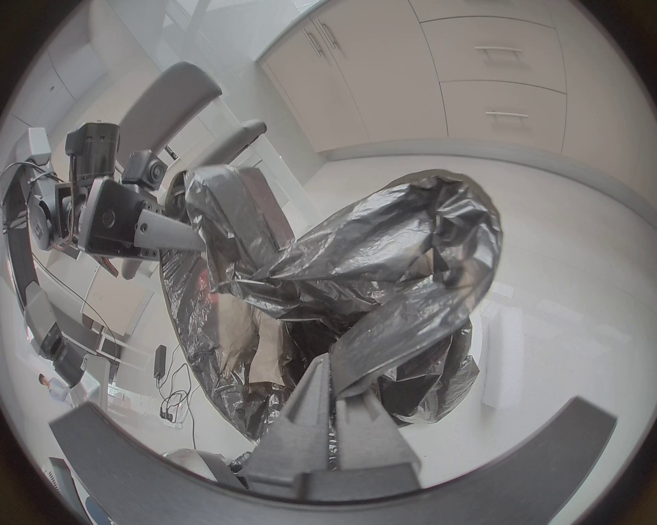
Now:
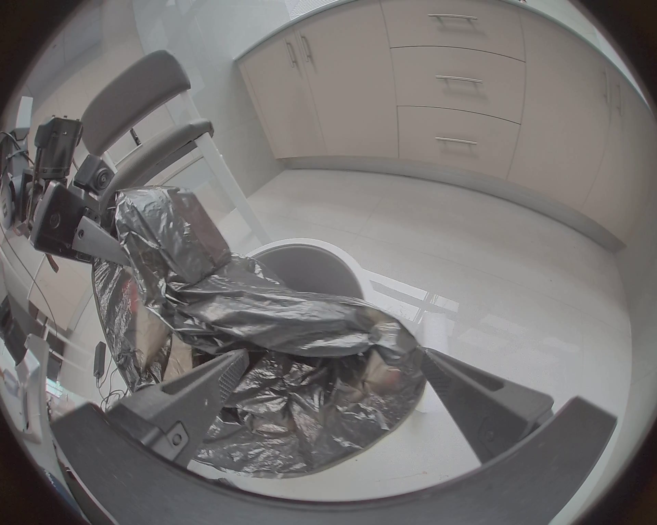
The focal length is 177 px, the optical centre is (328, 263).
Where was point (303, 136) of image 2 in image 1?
[342, 126]
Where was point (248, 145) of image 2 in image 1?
[287, 142]
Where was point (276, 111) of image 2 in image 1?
[309, 104]
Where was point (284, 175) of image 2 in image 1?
[327, 168]
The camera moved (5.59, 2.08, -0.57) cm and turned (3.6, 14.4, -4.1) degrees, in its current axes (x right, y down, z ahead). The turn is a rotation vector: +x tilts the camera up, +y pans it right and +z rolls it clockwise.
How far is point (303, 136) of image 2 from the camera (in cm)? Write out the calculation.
In image 1: (342, 126)
Lens distortion: too large to triangulate
Estimated depth ≈ 82.0 cm
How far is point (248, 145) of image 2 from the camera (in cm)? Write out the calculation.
In image 1: (287, 142)
Lens distortion: too large to triangulate
Estimated depth ≈ 86.6 cm
